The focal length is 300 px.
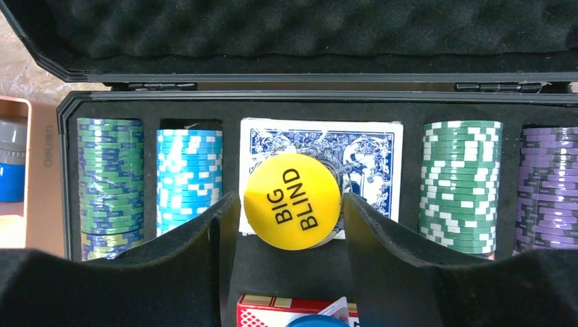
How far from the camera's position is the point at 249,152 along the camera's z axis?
168mm

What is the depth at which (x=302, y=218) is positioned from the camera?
151mm

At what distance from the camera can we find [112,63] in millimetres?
178

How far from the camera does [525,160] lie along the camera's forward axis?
0.154 m

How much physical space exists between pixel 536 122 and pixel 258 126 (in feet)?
0.488

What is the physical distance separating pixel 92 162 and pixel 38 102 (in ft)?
0.265

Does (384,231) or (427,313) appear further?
(384,231)

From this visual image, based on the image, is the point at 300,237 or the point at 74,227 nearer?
the point at 300,237

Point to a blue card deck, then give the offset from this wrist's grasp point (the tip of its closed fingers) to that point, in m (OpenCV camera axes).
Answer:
[368,153], offset (0.042, -0.023, 0.010)

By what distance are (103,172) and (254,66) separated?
0.350 feet

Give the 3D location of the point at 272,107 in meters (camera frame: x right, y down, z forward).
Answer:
(-0.012, -0.035, 0.170)

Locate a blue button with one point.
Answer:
(317, 321)

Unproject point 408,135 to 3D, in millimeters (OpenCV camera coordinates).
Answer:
(63, -18, 162)

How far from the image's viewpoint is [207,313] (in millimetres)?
92

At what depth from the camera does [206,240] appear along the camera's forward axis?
9.1cm

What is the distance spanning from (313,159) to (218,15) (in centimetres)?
9.6

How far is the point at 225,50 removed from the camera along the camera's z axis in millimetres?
172

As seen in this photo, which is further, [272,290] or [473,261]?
[272,290]

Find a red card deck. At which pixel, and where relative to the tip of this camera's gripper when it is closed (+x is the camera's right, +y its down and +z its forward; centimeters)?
(272, 310), offset (-1.1, 6.7, 2.1)

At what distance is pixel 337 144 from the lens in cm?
16.1
